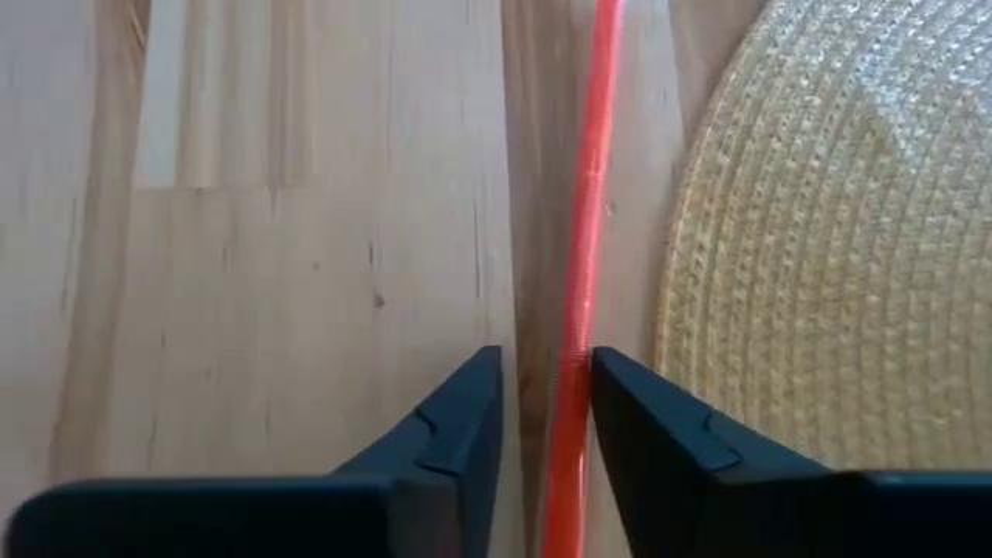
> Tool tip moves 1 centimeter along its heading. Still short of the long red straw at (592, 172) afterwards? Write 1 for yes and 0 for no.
1
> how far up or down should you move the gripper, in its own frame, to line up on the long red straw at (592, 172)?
up: 0.038 meters
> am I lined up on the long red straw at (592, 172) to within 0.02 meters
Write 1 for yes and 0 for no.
0
